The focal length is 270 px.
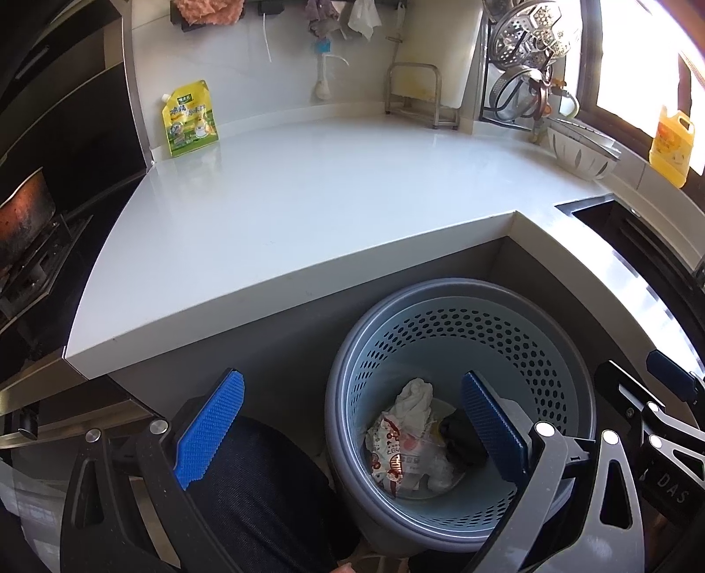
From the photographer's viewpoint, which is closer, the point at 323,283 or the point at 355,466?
the point at 355,466

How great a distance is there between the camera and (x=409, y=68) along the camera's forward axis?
49.8 cm

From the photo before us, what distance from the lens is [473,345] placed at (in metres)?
0.33

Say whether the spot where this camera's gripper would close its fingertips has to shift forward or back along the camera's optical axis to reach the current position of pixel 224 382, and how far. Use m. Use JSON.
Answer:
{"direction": "back", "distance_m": 0.039}

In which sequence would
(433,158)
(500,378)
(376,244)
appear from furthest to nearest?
(433,158), (500,378), (376,244)

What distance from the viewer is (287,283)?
193 millimetres

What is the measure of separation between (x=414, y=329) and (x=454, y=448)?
8.20 inches

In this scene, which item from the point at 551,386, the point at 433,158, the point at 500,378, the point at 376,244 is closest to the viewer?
the point at 376,244

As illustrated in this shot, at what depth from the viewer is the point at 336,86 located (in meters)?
0.56

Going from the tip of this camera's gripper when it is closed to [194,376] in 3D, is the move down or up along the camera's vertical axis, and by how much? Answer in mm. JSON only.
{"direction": "down", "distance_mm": 44}

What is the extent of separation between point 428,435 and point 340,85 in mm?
820

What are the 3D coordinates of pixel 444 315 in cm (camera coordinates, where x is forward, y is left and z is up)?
(30.2, -10.7, -2.4)

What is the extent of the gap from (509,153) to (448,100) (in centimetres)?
17.8

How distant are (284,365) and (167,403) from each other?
15.2cm

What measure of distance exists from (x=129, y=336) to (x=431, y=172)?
0.38 meters

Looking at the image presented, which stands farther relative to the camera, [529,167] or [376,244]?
[529,167]

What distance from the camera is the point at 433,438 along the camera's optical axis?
370mm

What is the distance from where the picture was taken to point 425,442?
36.5 centimetres

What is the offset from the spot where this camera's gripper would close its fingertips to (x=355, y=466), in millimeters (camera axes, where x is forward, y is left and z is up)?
(29, -3, -83)

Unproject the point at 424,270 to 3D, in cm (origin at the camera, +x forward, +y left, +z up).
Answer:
(27.4, -7.4, 2.5)

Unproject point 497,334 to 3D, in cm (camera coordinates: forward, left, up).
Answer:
(29.9, -18.0, -4.9)

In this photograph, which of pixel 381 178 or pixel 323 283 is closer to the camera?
pixel 323 283

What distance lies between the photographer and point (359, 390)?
0.27 metres

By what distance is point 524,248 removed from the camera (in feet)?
0.89

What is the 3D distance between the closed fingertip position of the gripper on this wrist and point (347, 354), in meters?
0.09

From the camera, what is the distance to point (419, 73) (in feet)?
1.58

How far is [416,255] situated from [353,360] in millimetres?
108
